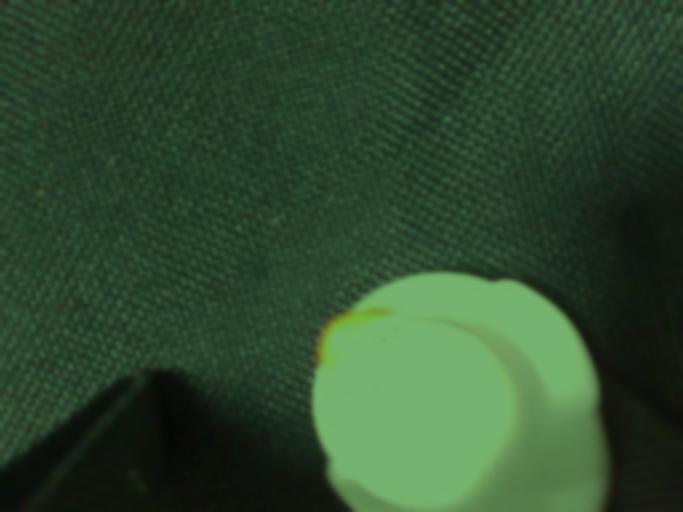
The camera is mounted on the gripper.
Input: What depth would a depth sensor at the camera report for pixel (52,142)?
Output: 11.7 cm
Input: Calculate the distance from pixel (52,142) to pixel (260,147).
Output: 3.7 cm
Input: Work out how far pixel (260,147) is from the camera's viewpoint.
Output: 11.7 cm
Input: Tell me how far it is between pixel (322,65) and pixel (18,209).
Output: 6.1 cm
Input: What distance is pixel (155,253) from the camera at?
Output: 11.9 cm
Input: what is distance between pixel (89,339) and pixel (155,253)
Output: 2.0 cm
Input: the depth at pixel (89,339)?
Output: 12.1 cm
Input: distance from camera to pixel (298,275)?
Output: 11.8 cm
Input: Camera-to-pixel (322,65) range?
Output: 11.5 cm
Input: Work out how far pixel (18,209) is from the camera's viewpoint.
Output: 11.9 cm
